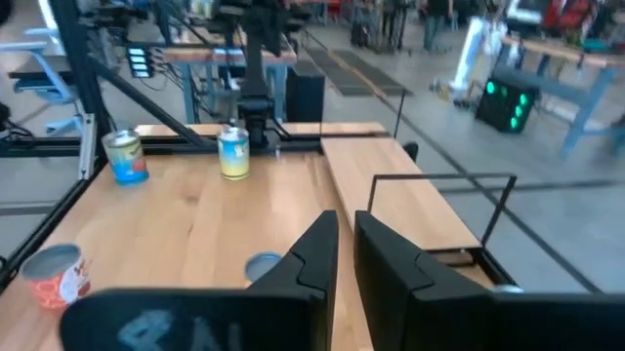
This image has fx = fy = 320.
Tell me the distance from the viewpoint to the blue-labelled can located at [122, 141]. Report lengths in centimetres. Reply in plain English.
From where the picture was taken, the blue-labelled can located at [122, 141] is about 62.6 centimetres away.
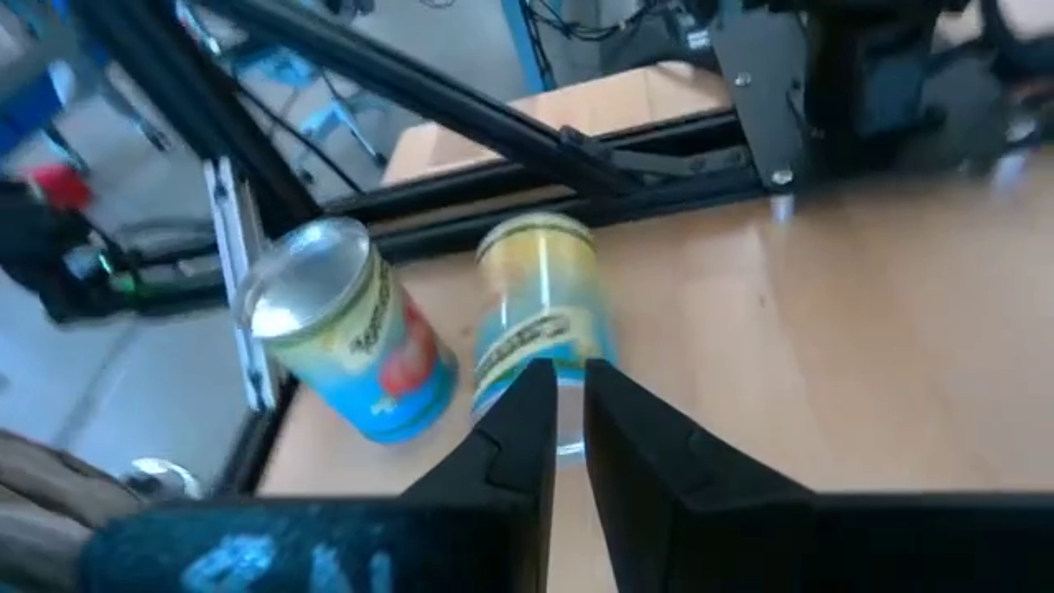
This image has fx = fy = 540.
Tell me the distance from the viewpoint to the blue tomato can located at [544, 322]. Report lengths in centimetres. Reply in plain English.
From where the picture was taken, the blue tomato can located at [544, 322] is about 21.3 centimetres away.
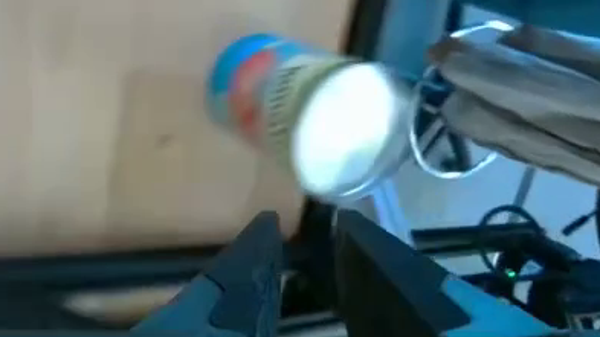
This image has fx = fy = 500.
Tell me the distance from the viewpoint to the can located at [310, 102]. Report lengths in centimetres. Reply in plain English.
From where the picture was taken, the can located at [310, 102] is about 21.1 centimetres away.
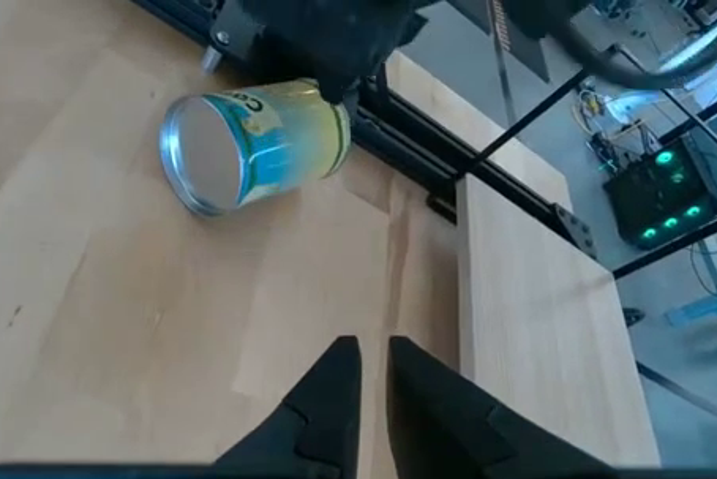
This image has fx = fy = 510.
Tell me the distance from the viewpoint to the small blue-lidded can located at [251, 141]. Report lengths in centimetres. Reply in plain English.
From where the picture was taken, the small blue-lidded can located at [251, 141] is about 26.9 centimetres away.
